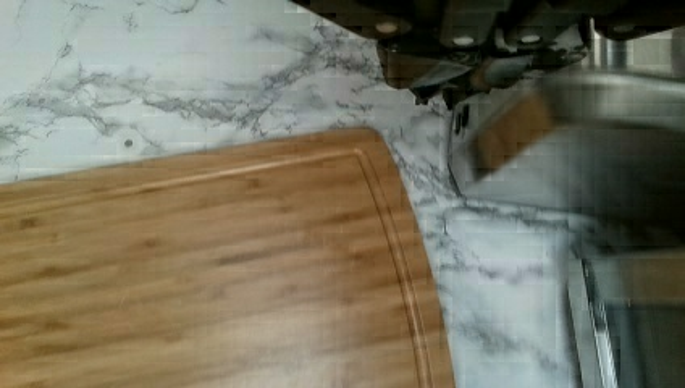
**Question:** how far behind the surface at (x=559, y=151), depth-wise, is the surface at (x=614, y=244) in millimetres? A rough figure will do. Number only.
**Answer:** 127

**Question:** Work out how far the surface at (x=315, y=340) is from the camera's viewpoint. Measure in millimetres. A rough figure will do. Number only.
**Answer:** 351

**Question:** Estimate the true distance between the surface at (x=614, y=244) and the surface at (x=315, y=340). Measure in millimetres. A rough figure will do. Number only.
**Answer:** 245

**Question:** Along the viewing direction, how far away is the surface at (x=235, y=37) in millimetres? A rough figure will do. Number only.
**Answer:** 416

